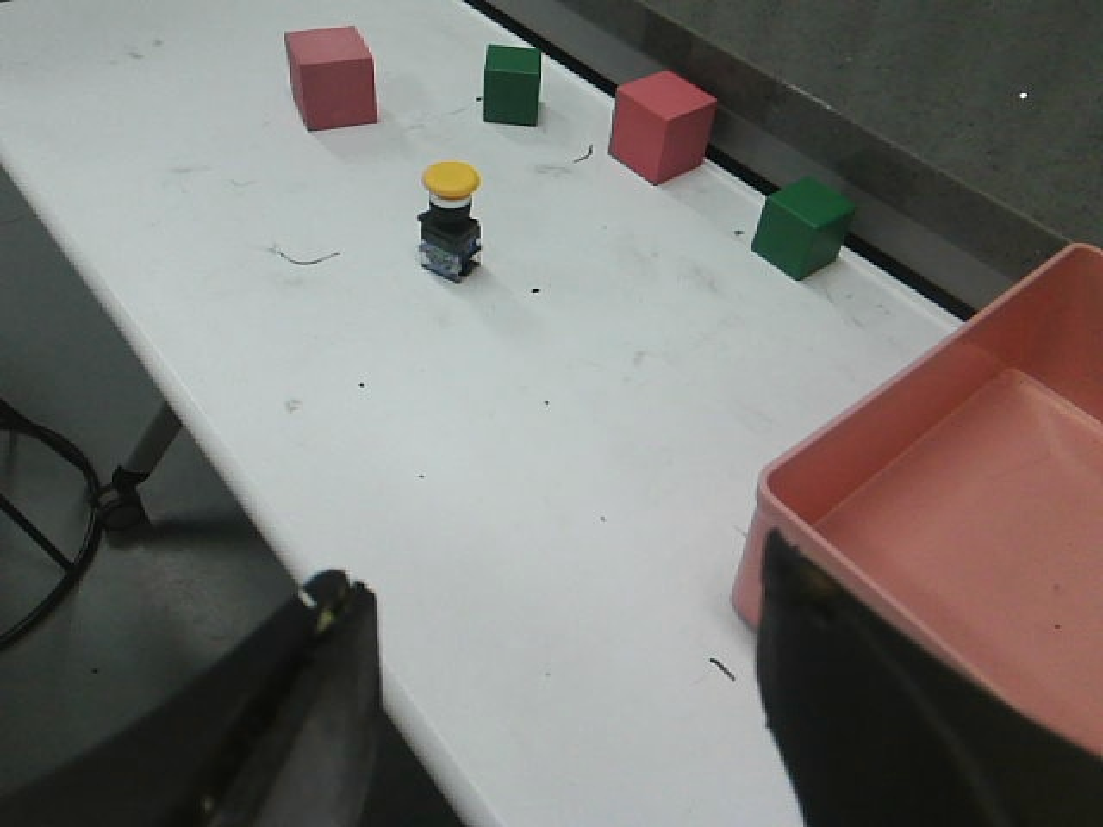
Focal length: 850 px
To push the pink block at x=331, y=64 closer to the green cube at x=805, y=216, which way in the camera image should the gripper shove it, left or right?
(A) left
(B) right
B
Sliding the pink tray at x=948, y=498 straight sideways out of the frame, which way is the shorter trip, right or left?
(A) left
(B) right
B
